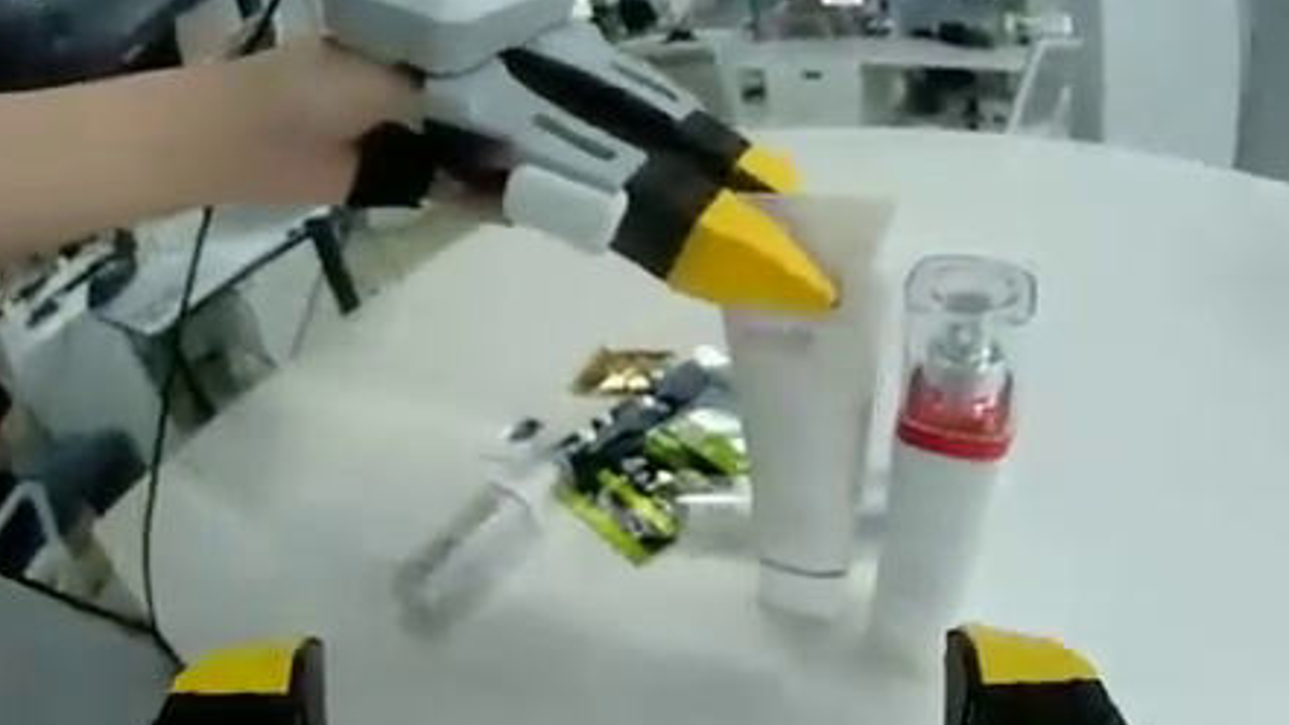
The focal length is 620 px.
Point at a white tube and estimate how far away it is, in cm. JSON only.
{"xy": [802, 369], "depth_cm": 19.5}
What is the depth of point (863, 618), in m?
0.252
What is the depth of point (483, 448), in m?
0.418
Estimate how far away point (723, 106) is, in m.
1.907
